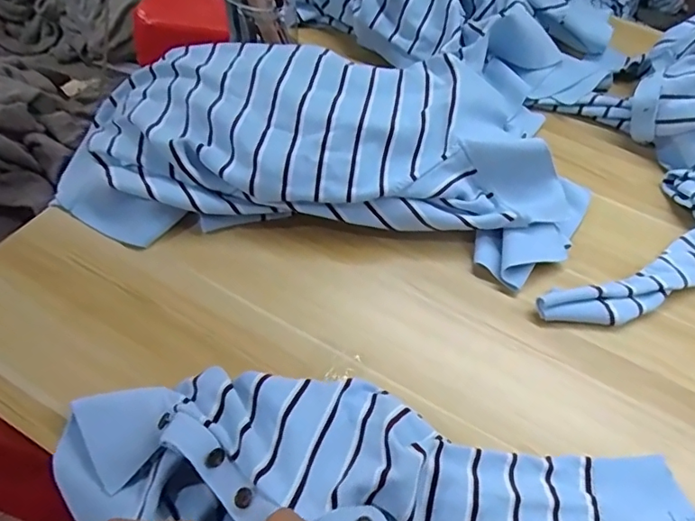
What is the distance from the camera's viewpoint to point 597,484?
1.357 ft

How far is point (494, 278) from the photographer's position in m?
0.538

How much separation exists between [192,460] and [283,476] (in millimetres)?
70

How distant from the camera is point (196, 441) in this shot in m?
0.397

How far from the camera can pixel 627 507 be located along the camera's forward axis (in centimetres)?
40.1

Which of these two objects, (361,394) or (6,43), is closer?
(361,394)

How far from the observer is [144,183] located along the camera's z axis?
1.860 ft

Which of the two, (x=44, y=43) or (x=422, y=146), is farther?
(x=44, y=43)

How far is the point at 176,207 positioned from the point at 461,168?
307 mm

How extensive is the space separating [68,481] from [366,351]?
0.268m

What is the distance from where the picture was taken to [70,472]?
0.440m

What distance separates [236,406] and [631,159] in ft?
1.877

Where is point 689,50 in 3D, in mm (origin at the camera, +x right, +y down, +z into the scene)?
(443, -272, 636)

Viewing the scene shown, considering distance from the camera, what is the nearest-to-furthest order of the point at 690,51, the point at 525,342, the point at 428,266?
the point at 525,342 < the point at 428,266 < the point at 690,51

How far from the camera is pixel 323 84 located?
0.589 metres

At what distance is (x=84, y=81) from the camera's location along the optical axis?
183.5 centimetres

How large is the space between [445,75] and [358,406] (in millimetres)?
387

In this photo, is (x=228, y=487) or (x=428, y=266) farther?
(x=428, y=266)

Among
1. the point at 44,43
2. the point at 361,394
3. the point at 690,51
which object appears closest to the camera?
the point at 361,394

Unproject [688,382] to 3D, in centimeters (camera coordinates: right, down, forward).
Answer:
(32.4, 11.6, 46.7)

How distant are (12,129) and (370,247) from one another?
1165mm

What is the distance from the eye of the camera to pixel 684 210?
1.954 feet

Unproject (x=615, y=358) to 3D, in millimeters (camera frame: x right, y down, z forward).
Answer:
(264, 96, 489)
